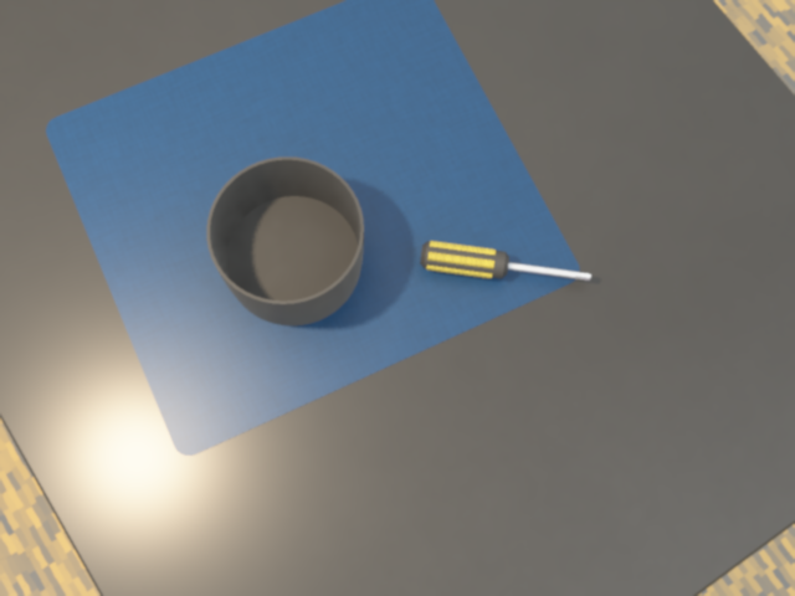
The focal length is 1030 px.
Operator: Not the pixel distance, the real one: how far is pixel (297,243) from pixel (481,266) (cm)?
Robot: 12.5
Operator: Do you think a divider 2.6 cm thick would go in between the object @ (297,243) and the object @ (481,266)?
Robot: Yes
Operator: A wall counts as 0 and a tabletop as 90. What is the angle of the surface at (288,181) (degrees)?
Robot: 3
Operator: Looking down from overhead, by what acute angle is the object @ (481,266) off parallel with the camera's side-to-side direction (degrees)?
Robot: 8
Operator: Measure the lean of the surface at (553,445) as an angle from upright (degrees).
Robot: 90
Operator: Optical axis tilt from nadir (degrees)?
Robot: 17
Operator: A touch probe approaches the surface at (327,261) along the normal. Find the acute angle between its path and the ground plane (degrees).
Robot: 90
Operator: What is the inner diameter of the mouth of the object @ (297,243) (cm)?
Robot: 9.4
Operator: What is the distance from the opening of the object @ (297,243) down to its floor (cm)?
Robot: 5.5
